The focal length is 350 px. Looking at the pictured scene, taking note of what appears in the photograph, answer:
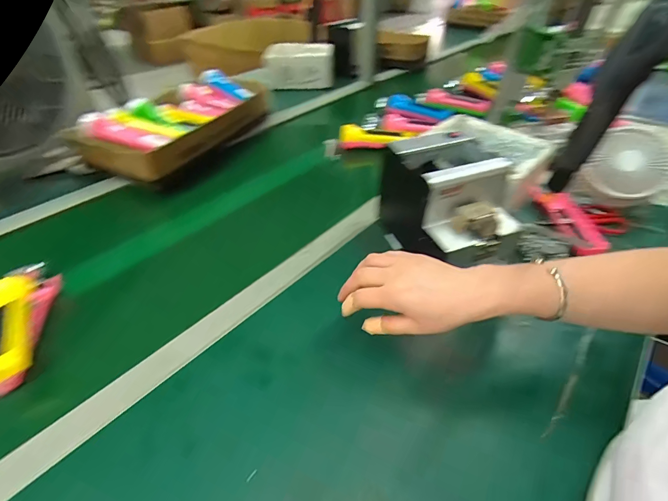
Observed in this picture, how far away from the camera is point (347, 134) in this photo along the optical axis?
0.801m

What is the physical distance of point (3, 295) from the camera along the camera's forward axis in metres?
0.443

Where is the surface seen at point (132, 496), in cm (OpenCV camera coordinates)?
(-18.2, 22.2, 31.9)

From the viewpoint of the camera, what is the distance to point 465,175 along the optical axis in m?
0.445

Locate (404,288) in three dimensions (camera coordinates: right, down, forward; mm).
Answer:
(69, 37, 344)

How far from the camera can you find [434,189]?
43.6 cm

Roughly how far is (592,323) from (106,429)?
0.490 metres

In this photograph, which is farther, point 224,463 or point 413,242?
point 413,242

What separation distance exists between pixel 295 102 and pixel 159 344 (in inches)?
31.33

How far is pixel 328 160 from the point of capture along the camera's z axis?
80.5 centimetres

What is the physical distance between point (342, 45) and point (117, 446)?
46.29 inches

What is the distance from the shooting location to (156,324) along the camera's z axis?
0.562 metres

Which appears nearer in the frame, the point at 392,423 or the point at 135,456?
the point at 135,456

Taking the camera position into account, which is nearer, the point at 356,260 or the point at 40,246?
the point at 356,260

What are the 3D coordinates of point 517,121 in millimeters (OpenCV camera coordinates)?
(415, -290, 798)

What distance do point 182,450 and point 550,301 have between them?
39.1 cm

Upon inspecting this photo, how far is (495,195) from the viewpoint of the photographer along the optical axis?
1.670 feet

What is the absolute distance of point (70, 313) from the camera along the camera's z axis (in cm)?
48.0

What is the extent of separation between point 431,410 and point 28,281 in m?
0.540

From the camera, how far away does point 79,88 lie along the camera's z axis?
2.435 feet

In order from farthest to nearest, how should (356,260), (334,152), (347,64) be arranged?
(347,64)
(334,152)
(356,260)

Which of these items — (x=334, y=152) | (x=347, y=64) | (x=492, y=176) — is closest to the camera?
(x=492, y=176)

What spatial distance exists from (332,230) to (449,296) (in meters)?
0.290
